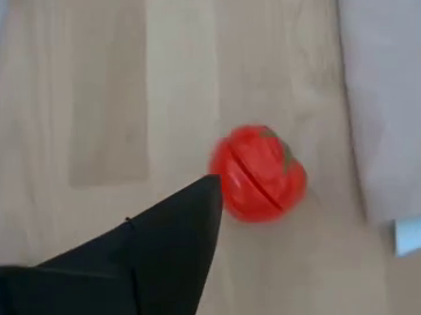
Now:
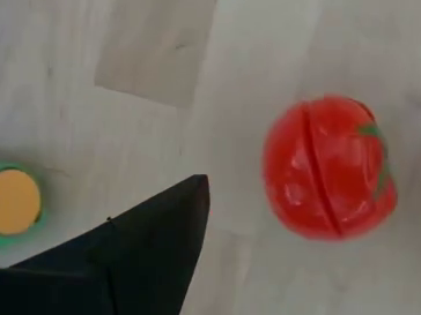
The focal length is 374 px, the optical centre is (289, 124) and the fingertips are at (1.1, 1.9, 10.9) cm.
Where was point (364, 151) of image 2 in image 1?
[270, 146]
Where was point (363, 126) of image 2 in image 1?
[266, 134]
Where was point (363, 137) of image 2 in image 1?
[266, 139]
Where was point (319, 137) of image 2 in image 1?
[242, 152]
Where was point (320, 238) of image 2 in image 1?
[269, 219]
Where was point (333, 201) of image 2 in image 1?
[266, 188]
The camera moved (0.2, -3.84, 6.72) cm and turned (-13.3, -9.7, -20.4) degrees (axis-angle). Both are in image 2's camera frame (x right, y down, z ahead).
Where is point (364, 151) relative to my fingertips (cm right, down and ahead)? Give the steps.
Match in image 1: (270, 146)
Lens distortion: small
Corrected for the turn = (270, 146) rotated by (13.3, 9.7, 20.4) degrees = (342, 63)
Parallax in y = 63 - 151 = -88 px
Pixels from centre = 63 - 124 = -61 px
Depth = (focal length × move down - pixels from centre × move ahead) / parallax = (374 × (-3.84) - (-61) × 6.72) / (-88) = (-1436.16 - (-409.92)) / (-88) = -1026.24 / (-88) = 11.7 cm
Right of the camera = (x - centre x) × depth / focal length = (364 - 289) × 11.7 / 374 = 2.3 cm
Down from the camera = (y - centre y) × depth / focal length = (151 - 124) × 11.7 / 374 = 0.8 cm
From the fingertips = (right, down, depth) - fingertips = (2.3, 0.8, 11.7) - (1.1, 1.9, 10.9) = (1.2, -1.1, 0.8) cm
Would the fingertips close on that exact spot? maybe
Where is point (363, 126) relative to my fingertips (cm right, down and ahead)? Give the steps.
Match in image 1: (266, 134)
Lens distortion: small
Corrected for the turn = (266, 134) rotated by (13.3, 9.7, 20.4) degrees = (342, 50)
Parallax in y = 50 - 126 = -76 px
Pixels from centre = 50 - 124 = -74 px
Depth = (focal length × move down - pixels from centre × move ahead) / parallax = (374 × (-3.84) - (-74) × 6.72) / (-76) = (-1436.16 - (-497.28)) / (-76) = -938.88 / (-76) = 12.4 cm
Right of the camera = (x - centre x) × depth / focal length = (363 - 289) × 12.4 / 374 = 2.5 cm
Down from the camera = (y - centre y) × depth / focal length = (126 - 124) × 12.4 / 374 = 0.1 cm
From the fingertips = (right, down, depth) - fingertips = (2.5, 0.1, 12.4) - (1.1, 1.9, 10.9) = (1.4, -1.8, 1.5) cm
Would the fingertips close on that exact spot? no
